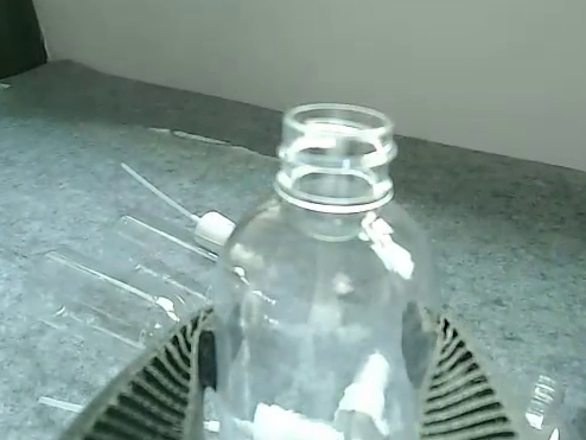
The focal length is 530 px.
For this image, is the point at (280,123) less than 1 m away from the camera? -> Yes
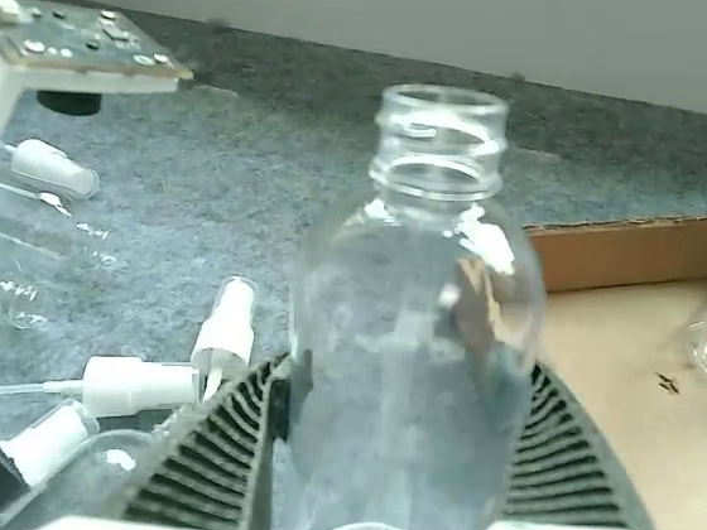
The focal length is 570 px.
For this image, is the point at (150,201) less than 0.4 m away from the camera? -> Yes
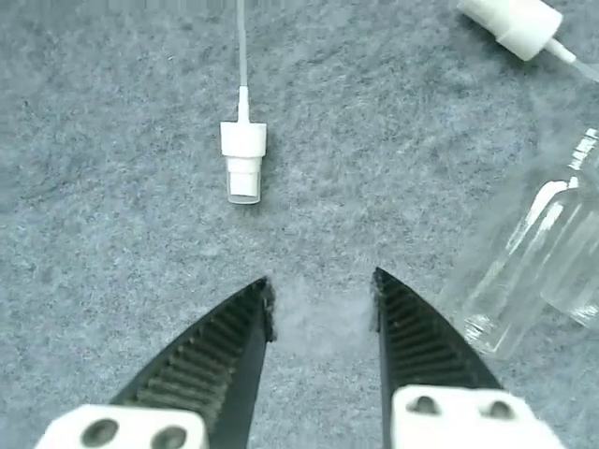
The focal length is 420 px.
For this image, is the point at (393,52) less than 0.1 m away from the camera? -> No
